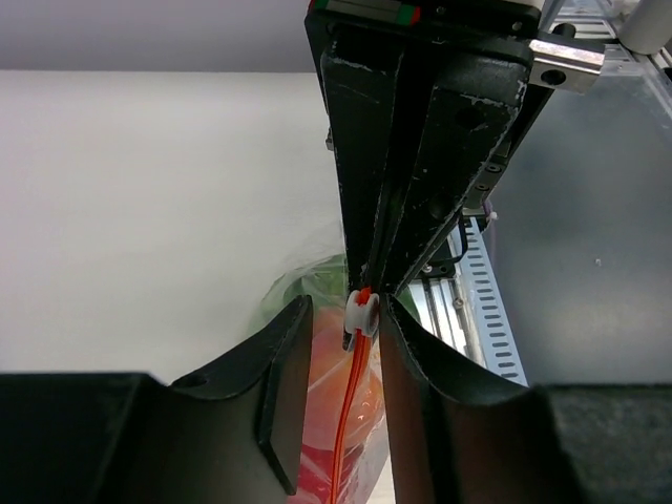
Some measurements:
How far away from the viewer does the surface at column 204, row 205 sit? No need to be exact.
Roughly 49 cm
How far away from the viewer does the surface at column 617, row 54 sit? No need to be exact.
Roughly 73 cm
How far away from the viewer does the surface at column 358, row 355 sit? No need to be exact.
Roughly 16 cm
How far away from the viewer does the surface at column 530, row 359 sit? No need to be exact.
Roughly 44 cm
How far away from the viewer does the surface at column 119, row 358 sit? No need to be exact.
Roughly 40 cm
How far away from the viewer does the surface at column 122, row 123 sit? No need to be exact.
Roughly 54 cm
